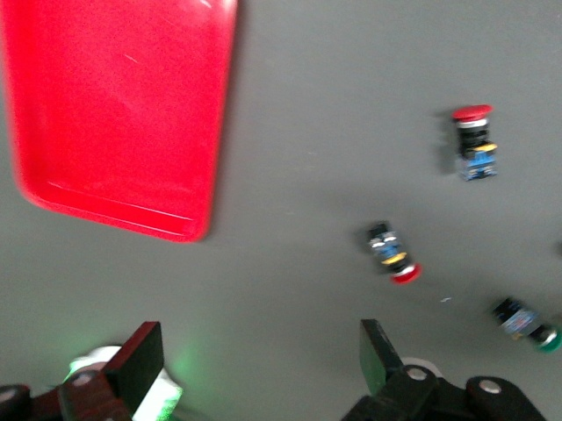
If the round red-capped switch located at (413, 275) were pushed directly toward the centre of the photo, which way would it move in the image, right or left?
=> left
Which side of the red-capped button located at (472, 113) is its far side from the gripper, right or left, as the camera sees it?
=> right
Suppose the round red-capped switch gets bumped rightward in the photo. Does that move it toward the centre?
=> no
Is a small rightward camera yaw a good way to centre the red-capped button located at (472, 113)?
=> yes
